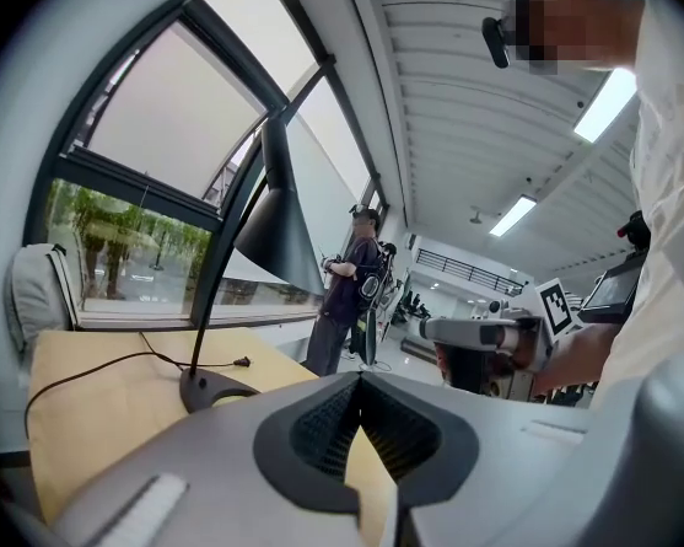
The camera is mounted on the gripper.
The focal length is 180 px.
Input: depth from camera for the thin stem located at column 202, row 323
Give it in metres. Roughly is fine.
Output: 0.28 m.
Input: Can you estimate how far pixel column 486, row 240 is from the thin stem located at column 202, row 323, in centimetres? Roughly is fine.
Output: 449 cm.
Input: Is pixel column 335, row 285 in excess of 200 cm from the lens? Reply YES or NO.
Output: NO.
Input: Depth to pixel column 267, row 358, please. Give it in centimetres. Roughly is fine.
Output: 50 cm.
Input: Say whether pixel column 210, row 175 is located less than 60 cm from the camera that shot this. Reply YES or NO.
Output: NO.
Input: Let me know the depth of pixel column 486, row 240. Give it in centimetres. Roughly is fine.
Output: 323 cm.
